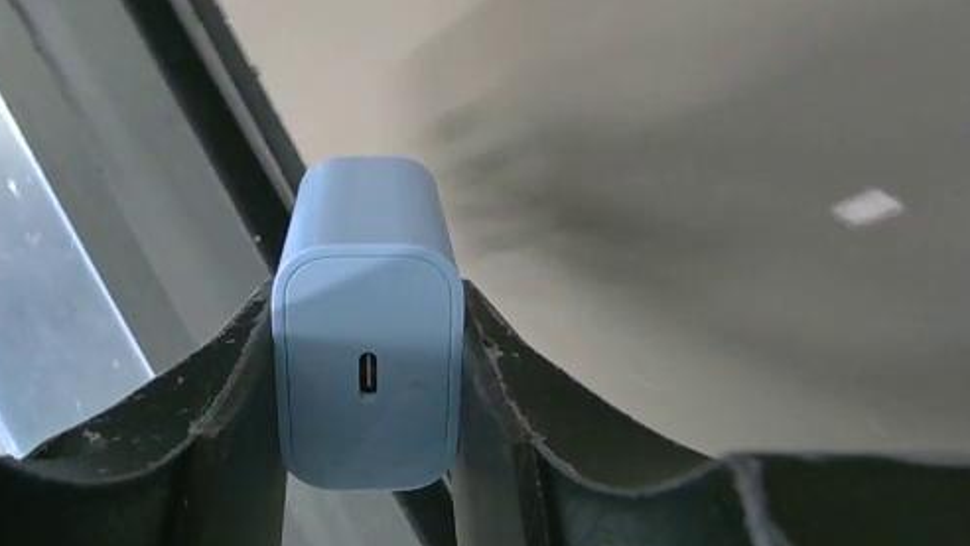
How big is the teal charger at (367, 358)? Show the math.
True size ≈ 5.6 cm
Edges: (367, 158), (367, 489)
Size in the image = 489 - 158 = 331 px
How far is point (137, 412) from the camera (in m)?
0.081
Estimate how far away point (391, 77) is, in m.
0.166
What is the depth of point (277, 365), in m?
0.099
